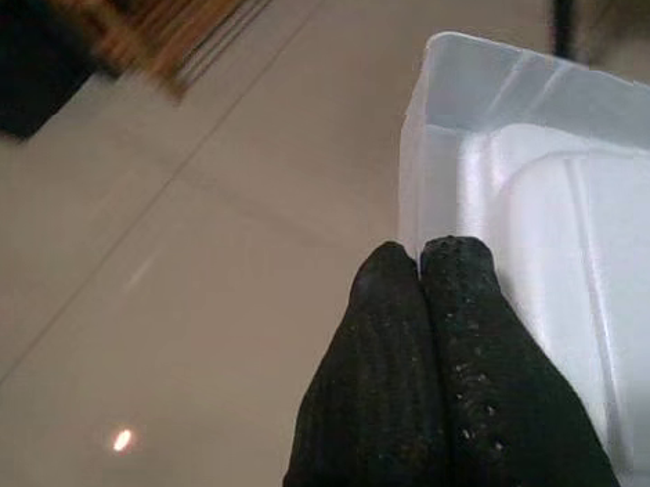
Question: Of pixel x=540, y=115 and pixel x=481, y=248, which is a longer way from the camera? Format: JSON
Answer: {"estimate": "pixel x=540, y=115"}

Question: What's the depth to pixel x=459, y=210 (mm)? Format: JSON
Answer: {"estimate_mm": 118}

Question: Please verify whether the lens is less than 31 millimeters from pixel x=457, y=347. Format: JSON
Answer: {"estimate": false}

